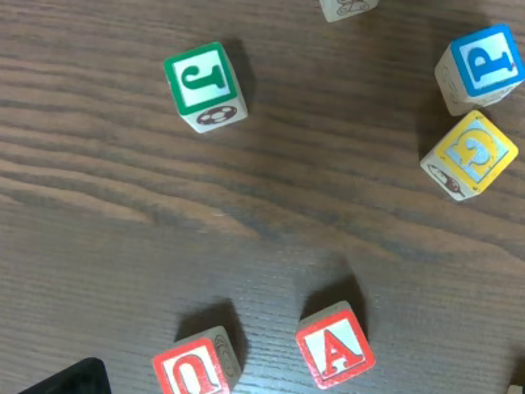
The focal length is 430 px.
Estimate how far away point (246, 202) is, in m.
0.232
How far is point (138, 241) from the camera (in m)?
0.232
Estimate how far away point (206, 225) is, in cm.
23.2
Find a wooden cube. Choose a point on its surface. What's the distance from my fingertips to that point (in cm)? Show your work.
Where the fingertips would meet: at (309, 384), depth ≈ 9.5 cm
Wooden cube: at (198, 368), depth ≈ 19.9 cm
Ahead = object depth − fingertip depth = 19.9 − 9.5 = 10.4 cm
Right of the fingertips ≈ -5.3 cm
Down from the fingertips ≈ 2.9 cm
Distance = √(ahead² + right² + down²) = √(10.4² + (-5.3)² + 2.9²) = 12.0 cm
